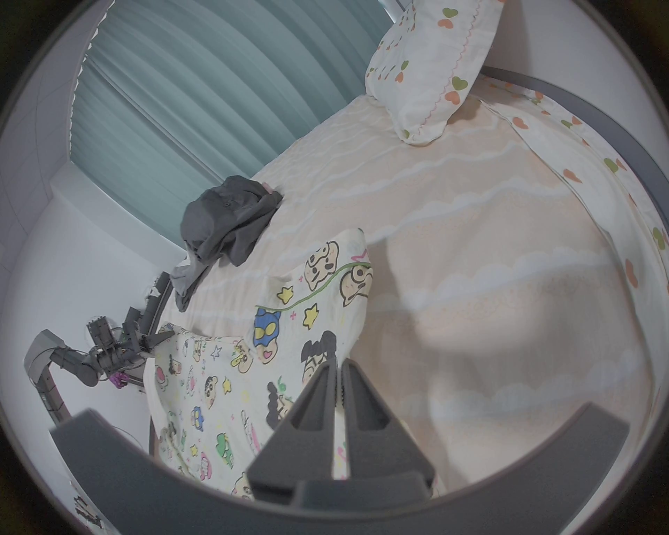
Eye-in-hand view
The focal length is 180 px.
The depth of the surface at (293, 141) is 107.6 centimetres.
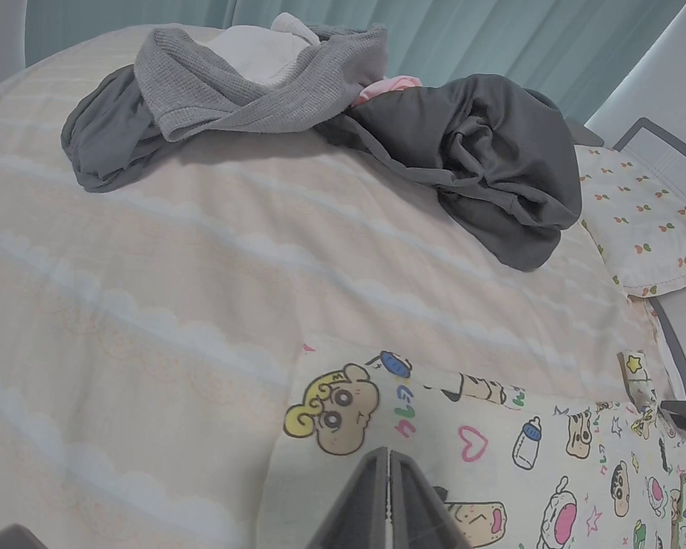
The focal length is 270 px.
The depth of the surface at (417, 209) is 28.0 centimetres.
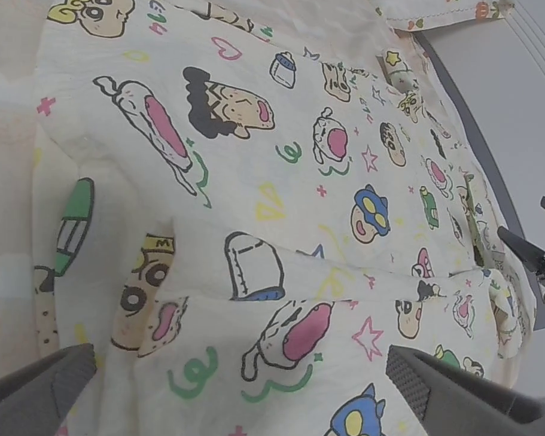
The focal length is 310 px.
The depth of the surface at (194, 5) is 17.5 centimetres.
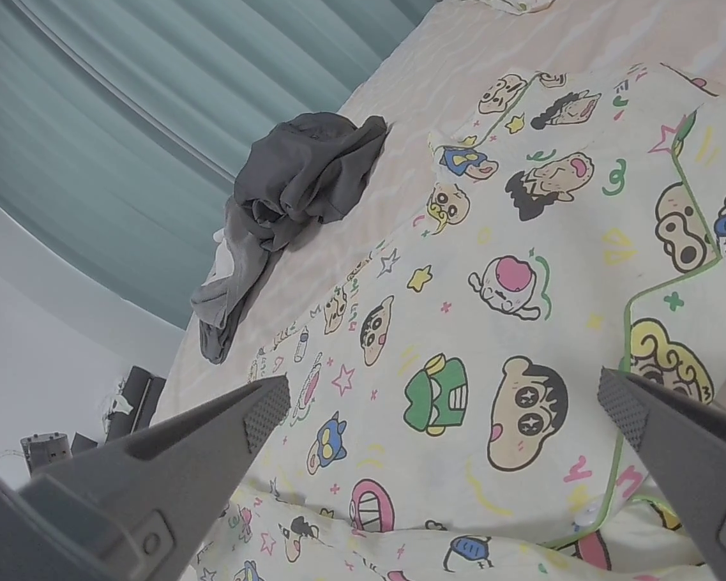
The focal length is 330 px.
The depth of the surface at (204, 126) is 146.9 centimetres.
